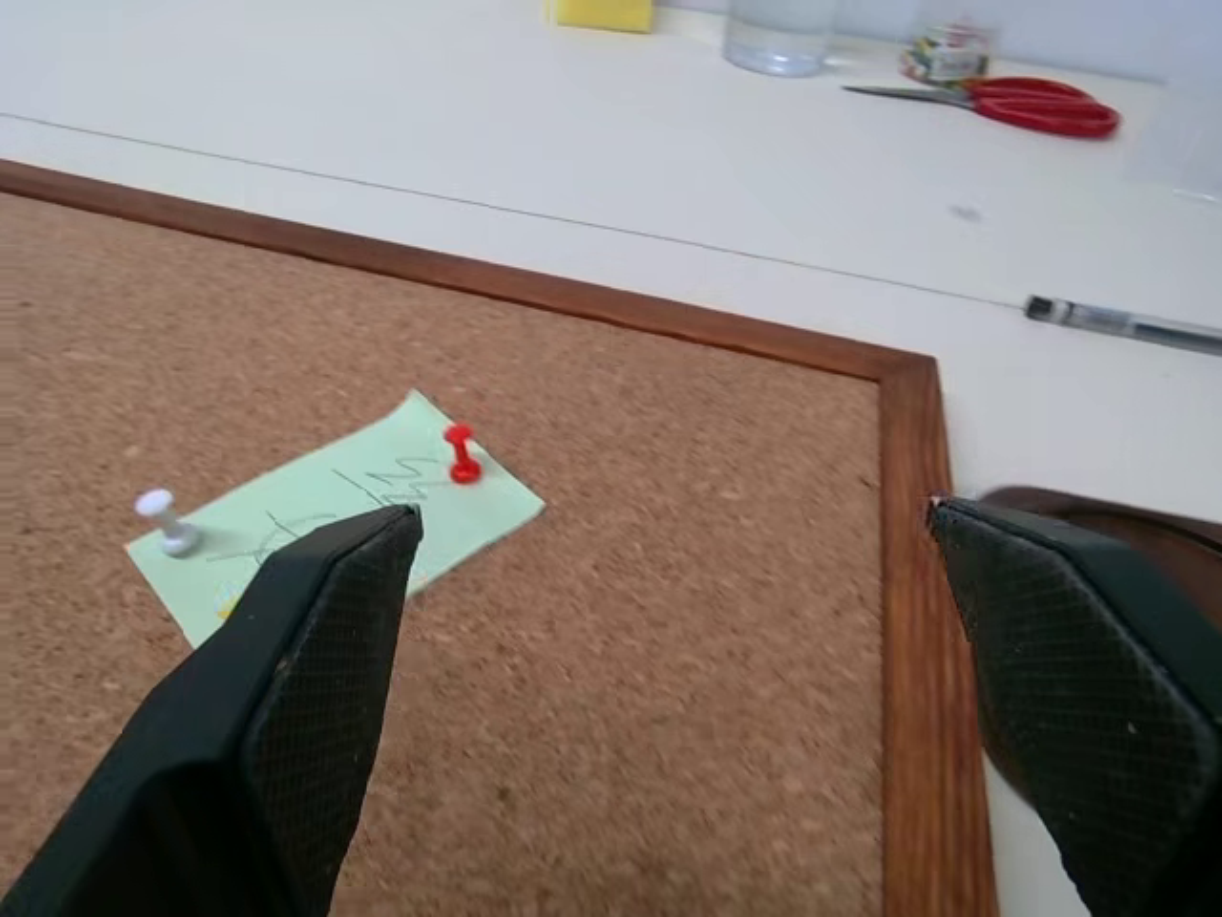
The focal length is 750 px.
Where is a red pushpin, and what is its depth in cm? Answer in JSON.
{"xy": [464, 472], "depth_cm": 17.7}
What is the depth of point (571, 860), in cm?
11.8
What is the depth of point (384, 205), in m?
0.306
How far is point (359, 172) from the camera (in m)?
0.324
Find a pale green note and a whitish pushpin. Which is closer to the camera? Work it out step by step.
Pale green note: pixel (396, 459), depth ≈ 18.1 cm
Whitish pushpin: pixel (180, 535), depth ≈ 15.4 cm
Comparison: 15.4 < 18.1
Closer: whitish pushpin
